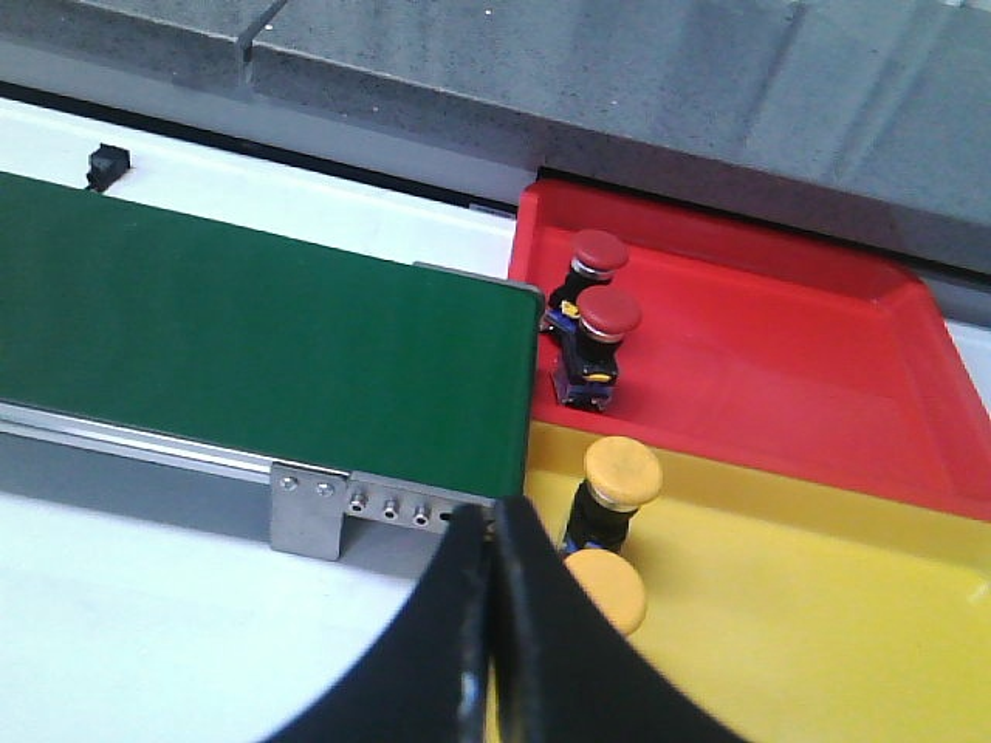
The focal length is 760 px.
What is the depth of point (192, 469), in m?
0.339
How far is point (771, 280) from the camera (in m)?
0.616
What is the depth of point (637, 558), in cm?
41.0
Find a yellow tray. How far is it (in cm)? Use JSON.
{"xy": [821, 612], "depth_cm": 40.7}
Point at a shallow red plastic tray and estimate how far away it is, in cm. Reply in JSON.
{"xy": [790, 355], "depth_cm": 55.6}
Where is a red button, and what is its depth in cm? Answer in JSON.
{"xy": [600, 248], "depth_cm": 47.2}
